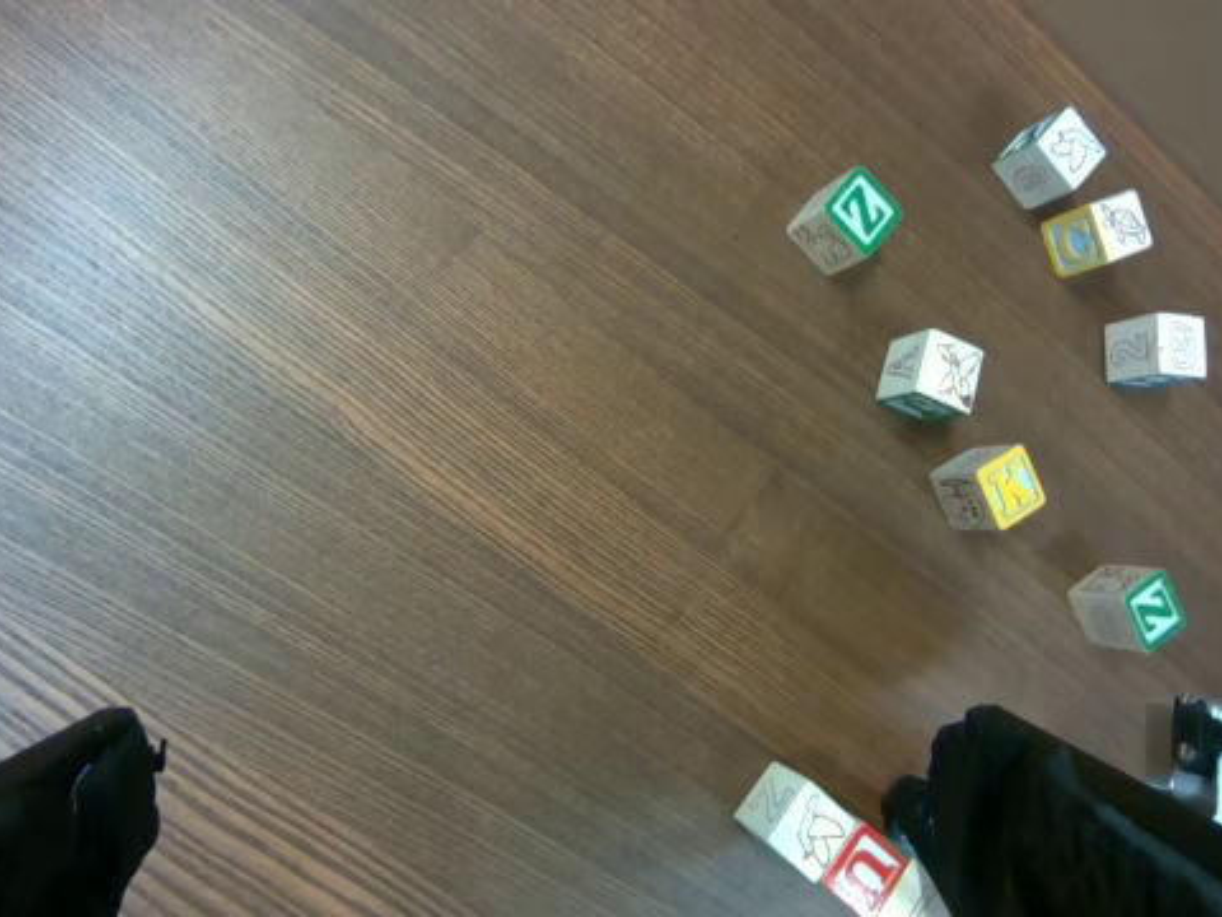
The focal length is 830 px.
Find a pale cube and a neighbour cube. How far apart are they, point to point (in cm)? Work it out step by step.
Pale cube: pixel (930, 365), depth ≈ 35.8 cm
Neighbour cube: pixel (1050, 156), depth ≈ 38.5 cm
Difference across the image ≈ 12.3 cm
Depth difference = 38.5 - 35.8 = 2.7 cm
Straight-line distance = sqrt(difference across the image^2 + depth difference^2) = sqrt(12.3^2 + 2.7^2) = 12.6 cm
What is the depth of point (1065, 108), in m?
0.427
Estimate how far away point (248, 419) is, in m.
0.310
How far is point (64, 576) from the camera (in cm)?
29.1
